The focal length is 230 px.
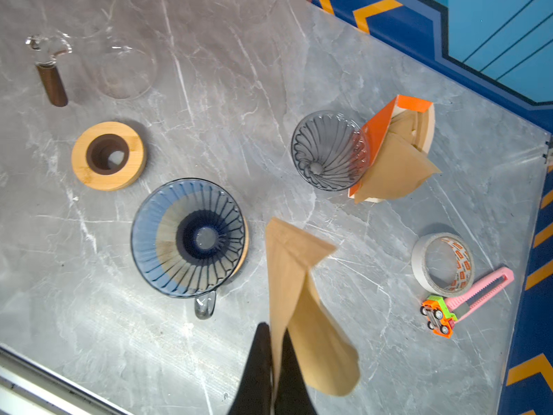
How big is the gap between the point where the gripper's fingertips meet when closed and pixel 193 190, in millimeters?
161

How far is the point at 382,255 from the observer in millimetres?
388

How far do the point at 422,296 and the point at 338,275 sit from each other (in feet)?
0.471

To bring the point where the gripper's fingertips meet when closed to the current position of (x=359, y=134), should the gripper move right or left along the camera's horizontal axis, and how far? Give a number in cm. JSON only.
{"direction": "right", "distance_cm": 11.9}

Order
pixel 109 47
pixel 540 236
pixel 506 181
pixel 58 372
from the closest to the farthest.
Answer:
pixel 58 372
pixel 109 47
pixel 506 181
pixel 540 236

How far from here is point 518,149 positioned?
44.9 cm

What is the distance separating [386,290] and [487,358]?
0.623 feet

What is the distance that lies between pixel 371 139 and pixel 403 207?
139 millimetres

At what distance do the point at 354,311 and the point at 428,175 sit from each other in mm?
218

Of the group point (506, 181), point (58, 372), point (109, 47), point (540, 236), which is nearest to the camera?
point (58, 372)

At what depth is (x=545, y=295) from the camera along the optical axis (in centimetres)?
41.9

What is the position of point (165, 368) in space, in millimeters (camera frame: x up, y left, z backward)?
(-210, 155, -331)

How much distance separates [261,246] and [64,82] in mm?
412

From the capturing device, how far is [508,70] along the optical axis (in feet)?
1.401

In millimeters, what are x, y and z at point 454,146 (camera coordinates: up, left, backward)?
(108, -335, -435)

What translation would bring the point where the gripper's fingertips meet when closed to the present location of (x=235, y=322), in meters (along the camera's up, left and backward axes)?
(-0.112, 0.059, -0.254)

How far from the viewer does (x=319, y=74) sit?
1.410ft

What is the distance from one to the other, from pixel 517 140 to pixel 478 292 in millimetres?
296

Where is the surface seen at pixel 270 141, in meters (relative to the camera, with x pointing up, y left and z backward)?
(0.106, 0.011, -0.399)

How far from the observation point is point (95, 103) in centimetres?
37.8

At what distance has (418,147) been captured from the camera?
32.6cm

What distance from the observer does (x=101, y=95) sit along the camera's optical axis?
381mm

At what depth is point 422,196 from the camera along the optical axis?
1.353ft

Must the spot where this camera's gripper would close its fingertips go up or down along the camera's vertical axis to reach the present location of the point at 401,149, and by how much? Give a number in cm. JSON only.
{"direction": "up", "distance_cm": 12.1}

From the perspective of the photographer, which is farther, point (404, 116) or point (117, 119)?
point (117, 119)

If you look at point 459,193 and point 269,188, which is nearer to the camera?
point 269,188
